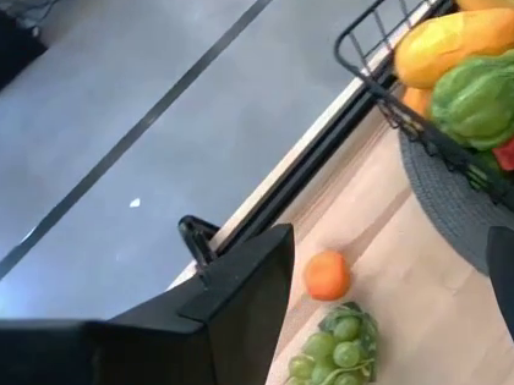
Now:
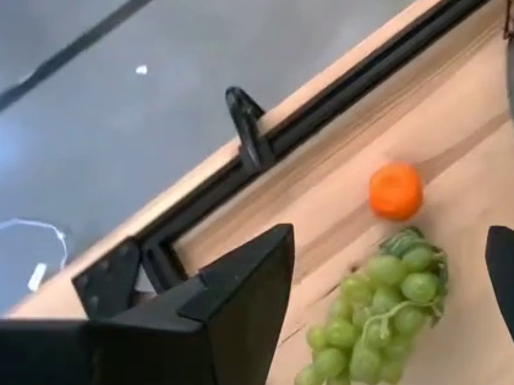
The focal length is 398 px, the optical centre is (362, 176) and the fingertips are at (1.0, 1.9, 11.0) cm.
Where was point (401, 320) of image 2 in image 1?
out of view
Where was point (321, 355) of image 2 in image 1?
out of view
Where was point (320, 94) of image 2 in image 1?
[256, 206]
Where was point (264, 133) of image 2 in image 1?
[215, 249]
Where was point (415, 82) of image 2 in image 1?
[332, 179]
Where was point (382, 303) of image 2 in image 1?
[319, 375]
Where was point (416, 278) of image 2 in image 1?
[342, 346]
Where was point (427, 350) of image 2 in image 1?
out of view
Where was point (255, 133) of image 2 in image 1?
[207, 252]
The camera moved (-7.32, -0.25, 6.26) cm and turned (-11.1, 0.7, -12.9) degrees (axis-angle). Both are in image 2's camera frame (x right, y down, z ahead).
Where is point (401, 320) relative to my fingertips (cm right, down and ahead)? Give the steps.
In image 1: out of view, so can't triangulate
Depth by eye: about 24.6 cm
Right of the camera = (x - centre x) * depth / focal length = (401 - 362) * 24.6 / 398 = 2.4 cm
Down from the camera = (y - centre y) * depth / focal length = (320 - 176) * 24.6 / 398 = 8.9 cm
Offset = (right, down, depth) - fingertips = (2.4, 8.9, 24.6) - (1.0, 1.9, 11.0) = (1.4, 7.0, 13.6) cm
Between the fingers? no
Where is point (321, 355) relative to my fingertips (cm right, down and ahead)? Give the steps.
In image 1: out of view, so can't triangulate
Depth by eye: about 26.6 cm
Right of the camera = (x - centre x) * depth / focal length = (321 - 362) * 26.6 / 398 = -2.7 cm
Down from the camera = (y - centre y) * depth / focal length = (355 - 176) * 26.6 / 398 = 12.0 cm
Offset = (right, down, depth) - fingertips = (-2.7, 12.0, 26.6) - (1.0, 1.9, 11.0) = (-3.7, 10.1, 15.6) cm
Between the fingers? no
